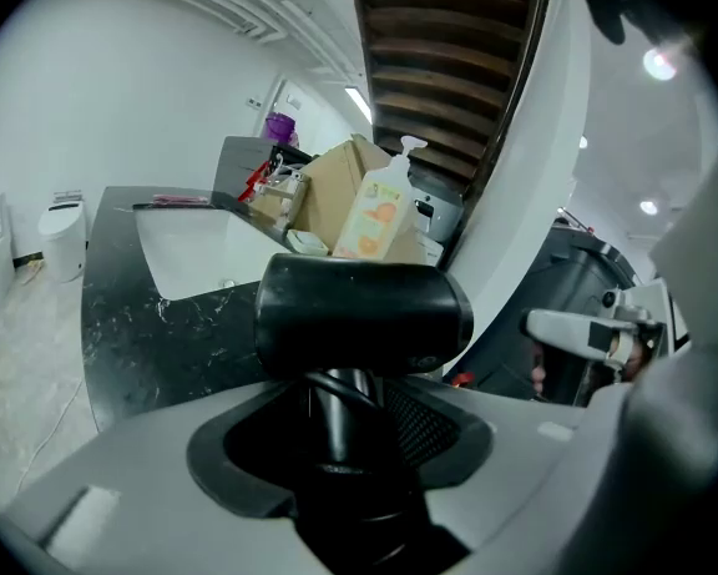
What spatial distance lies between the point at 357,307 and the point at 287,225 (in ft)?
1.620

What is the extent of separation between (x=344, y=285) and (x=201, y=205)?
25.16 inches

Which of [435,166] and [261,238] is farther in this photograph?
[435,166]

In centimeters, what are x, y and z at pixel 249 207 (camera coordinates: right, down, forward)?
(-39.5, -29.5, 59.2)

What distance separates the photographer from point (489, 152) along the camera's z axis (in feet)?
4.546

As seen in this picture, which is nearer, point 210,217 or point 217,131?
point 210,217

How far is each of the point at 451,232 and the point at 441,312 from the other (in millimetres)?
1486

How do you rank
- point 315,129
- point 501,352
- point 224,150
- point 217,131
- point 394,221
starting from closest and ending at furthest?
1. point 394,221
2. point 501,352
3. point 224,150
4. point 217,131
5. point 315,129

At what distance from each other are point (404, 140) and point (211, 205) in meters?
0.585

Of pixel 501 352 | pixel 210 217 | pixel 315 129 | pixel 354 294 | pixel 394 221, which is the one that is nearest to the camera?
pixel 354 294

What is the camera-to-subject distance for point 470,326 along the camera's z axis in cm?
10.6

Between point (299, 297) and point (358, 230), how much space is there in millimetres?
288

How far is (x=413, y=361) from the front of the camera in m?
0.104

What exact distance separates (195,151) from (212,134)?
0.944ft

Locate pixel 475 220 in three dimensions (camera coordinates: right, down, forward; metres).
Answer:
(1.019, -0.582, 1.461)

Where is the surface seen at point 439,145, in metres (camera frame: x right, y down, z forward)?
(0.862, -1.477, 1.623)

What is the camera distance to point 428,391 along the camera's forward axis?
87mm

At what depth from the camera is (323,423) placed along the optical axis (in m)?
0.092

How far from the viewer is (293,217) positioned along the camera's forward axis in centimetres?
50.9

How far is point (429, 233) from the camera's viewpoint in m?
1.318

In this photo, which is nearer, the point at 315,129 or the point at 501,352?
the point at 501,352

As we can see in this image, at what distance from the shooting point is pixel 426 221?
1294 millimetres

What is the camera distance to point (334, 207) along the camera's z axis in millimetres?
456
